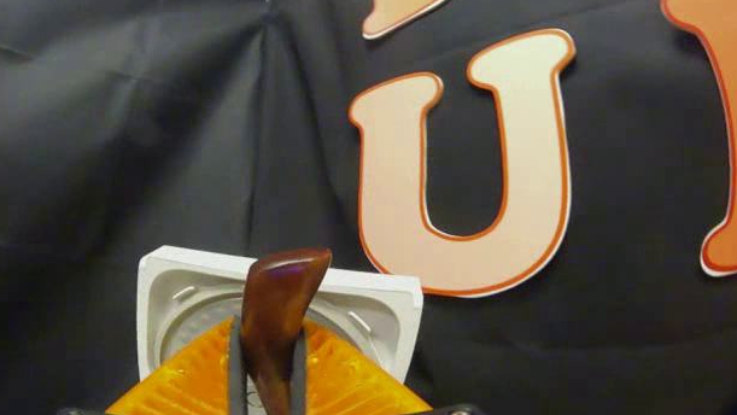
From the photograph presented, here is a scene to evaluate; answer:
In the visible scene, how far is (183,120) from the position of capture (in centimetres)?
64.9

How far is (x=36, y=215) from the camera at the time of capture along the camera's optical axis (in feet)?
1.53

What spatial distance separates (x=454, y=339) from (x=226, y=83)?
0.67m

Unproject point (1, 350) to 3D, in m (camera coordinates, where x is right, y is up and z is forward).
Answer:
(-0.627, -0.356, 0.428)

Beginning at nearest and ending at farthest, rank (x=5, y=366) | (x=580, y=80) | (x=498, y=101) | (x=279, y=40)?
(x=580, y=80) < (x=498, y=101) < (x=5, y=366) < (x=279, y=40)

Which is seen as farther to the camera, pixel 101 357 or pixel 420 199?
pixel 101 357

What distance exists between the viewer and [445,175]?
0.41 m

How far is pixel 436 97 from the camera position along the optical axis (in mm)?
425

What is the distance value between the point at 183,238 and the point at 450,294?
1.479 feet

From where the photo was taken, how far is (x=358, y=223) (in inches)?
19.24

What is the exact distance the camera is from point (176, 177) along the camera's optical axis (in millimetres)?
628

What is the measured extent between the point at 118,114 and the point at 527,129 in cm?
64.7

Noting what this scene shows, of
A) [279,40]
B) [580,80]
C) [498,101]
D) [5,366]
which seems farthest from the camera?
[279,40]

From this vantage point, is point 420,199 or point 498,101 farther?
point 420,199

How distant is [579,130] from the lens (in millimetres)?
316

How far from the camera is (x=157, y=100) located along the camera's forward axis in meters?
0.61

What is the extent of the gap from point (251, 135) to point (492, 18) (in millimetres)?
505

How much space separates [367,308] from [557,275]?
0.714ft

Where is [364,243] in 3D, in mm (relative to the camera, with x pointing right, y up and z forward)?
(-3, -50, 480)

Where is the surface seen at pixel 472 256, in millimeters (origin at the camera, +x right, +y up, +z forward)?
(107, -58, 383)

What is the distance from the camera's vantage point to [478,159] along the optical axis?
1.272ft

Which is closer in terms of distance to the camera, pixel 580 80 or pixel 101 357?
pixel 580 80
